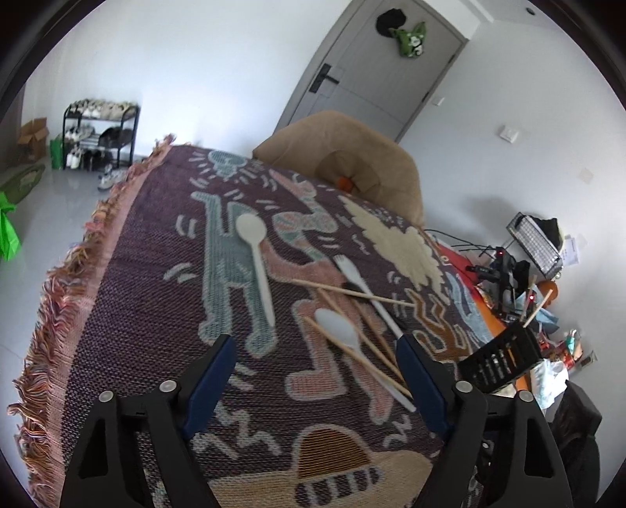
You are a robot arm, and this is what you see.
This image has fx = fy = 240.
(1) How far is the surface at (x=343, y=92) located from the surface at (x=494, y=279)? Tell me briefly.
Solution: Roughly 1434 millimeters in a straight line.
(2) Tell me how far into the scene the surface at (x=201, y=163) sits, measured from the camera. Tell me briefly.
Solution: It's roughly 345 millimeters from the lens.
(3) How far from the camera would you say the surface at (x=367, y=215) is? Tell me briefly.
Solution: Estimated at 501 millimeters.
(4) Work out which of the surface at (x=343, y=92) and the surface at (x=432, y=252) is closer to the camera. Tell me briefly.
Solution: The surface at (x=432, y=252) is in front.
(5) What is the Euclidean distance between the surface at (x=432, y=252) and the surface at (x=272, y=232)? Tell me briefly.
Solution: Straight line: 431 millimeters.
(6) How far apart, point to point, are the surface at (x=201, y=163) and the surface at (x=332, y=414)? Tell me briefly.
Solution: Best guess: 403 millimeters.
